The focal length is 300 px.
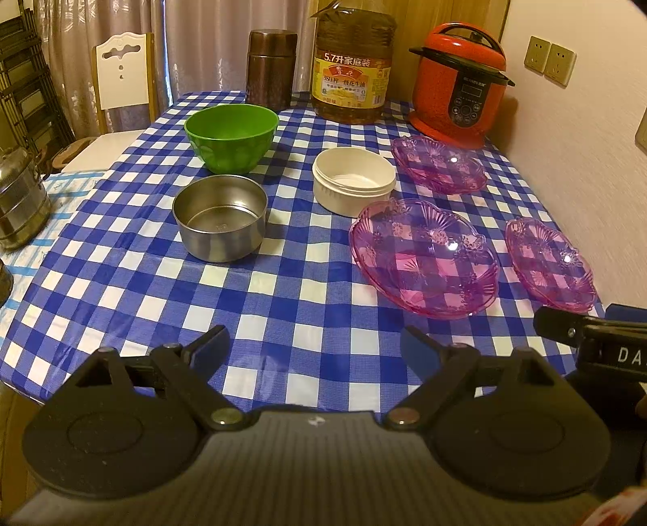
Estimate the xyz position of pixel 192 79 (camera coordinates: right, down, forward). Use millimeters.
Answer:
(-697, -995, 1386)

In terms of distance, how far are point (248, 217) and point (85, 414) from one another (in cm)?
33.7

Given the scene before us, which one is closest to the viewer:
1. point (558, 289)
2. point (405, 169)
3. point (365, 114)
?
point (558, 289)

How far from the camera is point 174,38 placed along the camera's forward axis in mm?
1180

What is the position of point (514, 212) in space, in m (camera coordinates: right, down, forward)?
(0.364, -0.081, 0.463)

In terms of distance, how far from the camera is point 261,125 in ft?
1.533

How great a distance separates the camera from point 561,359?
26.3 centimetres

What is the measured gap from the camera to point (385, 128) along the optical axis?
2.054 ft

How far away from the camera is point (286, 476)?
0.043 metres

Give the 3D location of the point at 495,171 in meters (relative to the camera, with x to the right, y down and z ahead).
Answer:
(0.396, -0.188, 0.562)

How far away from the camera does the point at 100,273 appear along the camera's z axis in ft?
0.953

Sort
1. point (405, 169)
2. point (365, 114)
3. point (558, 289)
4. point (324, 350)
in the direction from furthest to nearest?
point (365, 114), point (405, 169), point (558, 289), point (324, 350)

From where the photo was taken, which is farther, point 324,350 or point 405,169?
point 405,169

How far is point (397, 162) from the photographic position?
523 mm

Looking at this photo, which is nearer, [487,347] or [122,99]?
[487,347]

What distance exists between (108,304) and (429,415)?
0.325 m

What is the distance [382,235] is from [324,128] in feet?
1.068

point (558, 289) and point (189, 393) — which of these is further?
point (558, 289)

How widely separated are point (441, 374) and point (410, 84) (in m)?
0.840

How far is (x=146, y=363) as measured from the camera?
0.276 ft

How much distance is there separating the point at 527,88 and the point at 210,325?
806mm

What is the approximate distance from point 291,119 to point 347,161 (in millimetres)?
248

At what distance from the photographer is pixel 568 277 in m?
0.351
